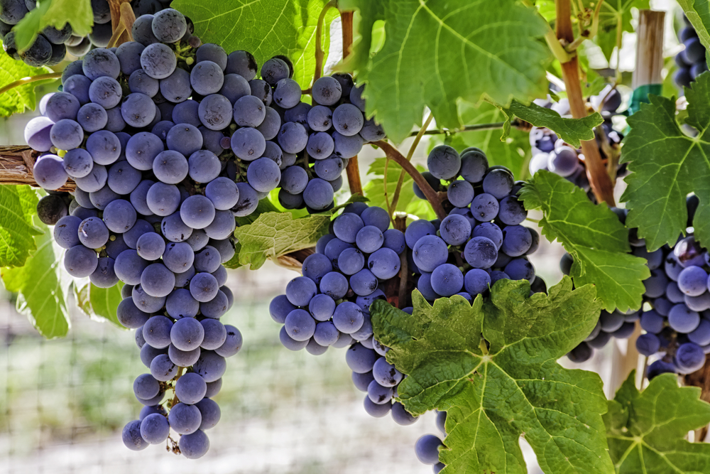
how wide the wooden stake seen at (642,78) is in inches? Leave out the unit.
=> 0.7
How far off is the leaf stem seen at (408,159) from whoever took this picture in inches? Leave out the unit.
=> 14.9
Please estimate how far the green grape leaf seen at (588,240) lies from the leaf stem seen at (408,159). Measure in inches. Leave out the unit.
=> 3.9
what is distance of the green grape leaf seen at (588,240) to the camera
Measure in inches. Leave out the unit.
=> 14.9
